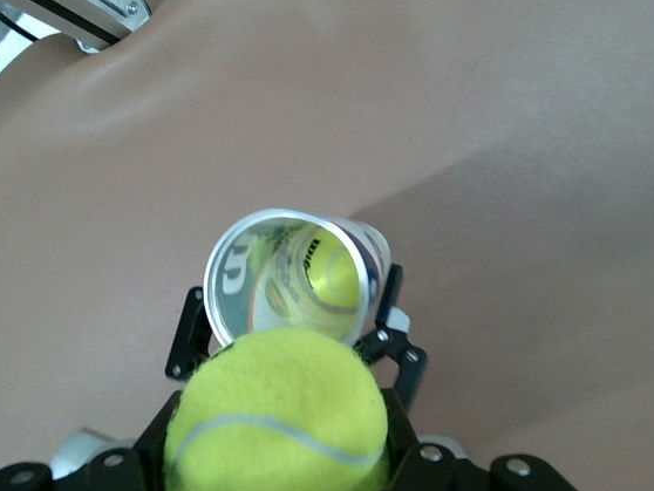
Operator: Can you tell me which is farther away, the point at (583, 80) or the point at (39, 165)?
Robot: the point at (39, 165)
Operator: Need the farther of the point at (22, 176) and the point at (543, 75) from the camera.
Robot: the point at (22, 176)
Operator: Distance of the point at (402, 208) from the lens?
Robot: around 39.1 centimetres
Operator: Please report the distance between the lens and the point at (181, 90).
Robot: around 42.2 centimetres
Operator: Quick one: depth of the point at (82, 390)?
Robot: around 46.7 centimetres
